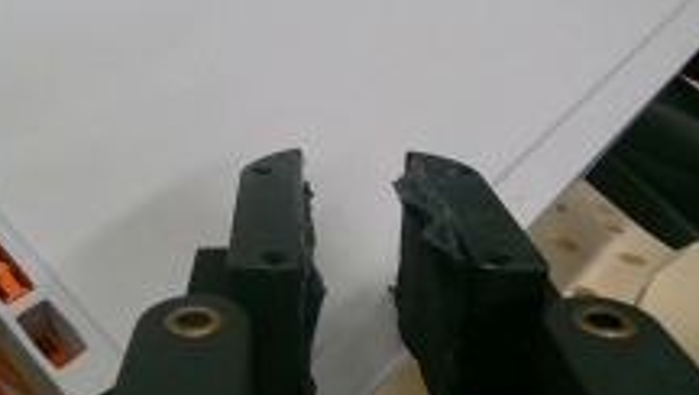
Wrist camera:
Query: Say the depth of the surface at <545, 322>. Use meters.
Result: 0.075 meters.
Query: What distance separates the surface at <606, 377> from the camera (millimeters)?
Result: 66 millimeters.
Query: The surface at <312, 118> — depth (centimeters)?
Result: 13.0 centimeters.
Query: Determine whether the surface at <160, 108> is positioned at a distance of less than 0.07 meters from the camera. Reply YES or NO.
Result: NO.
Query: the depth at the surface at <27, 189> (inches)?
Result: 3.8 inches.
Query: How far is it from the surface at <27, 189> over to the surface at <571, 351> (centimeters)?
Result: 7.4 centimeters.
